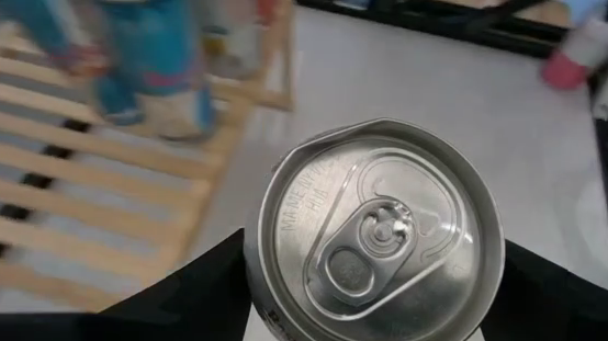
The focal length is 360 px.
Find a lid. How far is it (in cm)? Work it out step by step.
Position in the image: (386, 243)
Edges: (273, 266), (499, 219)
Size in the image = sqrt((499 - 273)^2 + (266 - 219)^2) = 231 px
True size ≈ 5.0 cm
Depth = focal length * true size / size in the image = 360 * 5.0 / 231 = 7.8 cm
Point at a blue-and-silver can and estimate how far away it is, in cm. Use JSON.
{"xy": [145, 6], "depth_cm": 17.2}
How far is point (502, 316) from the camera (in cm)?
7.7
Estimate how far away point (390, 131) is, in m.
0.09
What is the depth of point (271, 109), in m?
0.52
